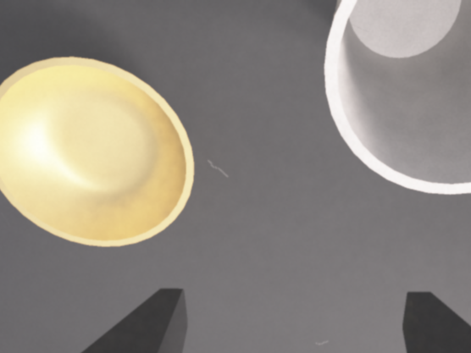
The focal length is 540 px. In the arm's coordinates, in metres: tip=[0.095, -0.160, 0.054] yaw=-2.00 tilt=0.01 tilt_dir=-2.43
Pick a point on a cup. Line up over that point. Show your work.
Cup: at (468, 85)
Going straight down, the gripper lands at: (293, 159)
Gap right in the picture ≈ 0.059 m
Gap up in the picture ≈ 0.049 m
Picture right, in the arm's axes = (cos(yaw), sin(yaw)) = (cos(-2.00), sin(-2.00)) = (-0.416, -0.909)
Picture up, in the arm's axes = (-sin(yaw), cos(yaw)) = (0.909, -0.416)
Move = gap right · picture right + gap up · picture up = 0.059 · (-0.416, -0.909) + 0.049 · (0.909, -0.416) = (0.020, -0.074) m
Goal = tip + move = (0.095, -0.160) + (0.020, -0.074) = (0.115, -0.234) m
Length of the move = √(0.020² + (-0.074)²) = 0.077 m
Lined up before moving (within 0.02 m)? 0.077 ≥ 0.02, so no
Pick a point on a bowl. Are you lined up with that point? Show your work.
Bowl: at (87, 151)
Going straight down, the gripper lands at: (293, 159)
Gap right in the picture ≈ -0.092 m
Gap up in the picture ≈ 0.006 m
Picture right, in the arm's axes = (cos(yaw), sin(yaw)) = (cos(-2.00), sin(-2.00)) = (-0.416, -0.909)
Picture up, in the arm's axes = (-sin(yaw), cos(yaw)) = (0.909, -0.416)
Move = gap right · picture right + gap up · picture up = -0.092 · (-0.416, -0.909) + 0.006 · (0.909, -0.416) = (0.044, 0.081) m
Goal = tip + move = (0.095, -0.160) + (0.044, 0.081) = (0.139, -0.079) m
Length of the move = √(0.044² + 0.081²) = 0.092 m
Lined up (within 0.02 m)? 0.092 ≥ 0.02, so no
